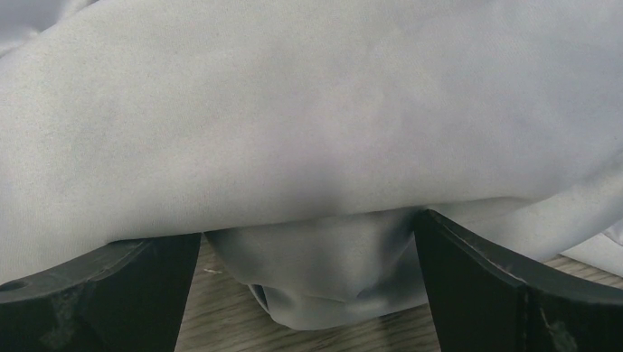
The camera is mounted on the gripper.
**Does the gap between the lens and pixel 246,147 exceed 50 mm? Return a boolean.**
True

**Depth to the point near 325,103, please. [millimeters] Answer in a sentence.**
The estimated depth of the point near 325,103 from the camera is 109 mm.

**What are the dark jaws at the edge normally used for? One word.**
Gripping

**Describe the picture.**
A pale grey piece of fabric is draped and folded over a brown wood-grained surface, with two dark gripper fingers at the lower edges.

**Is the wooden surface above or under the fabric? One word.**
Under

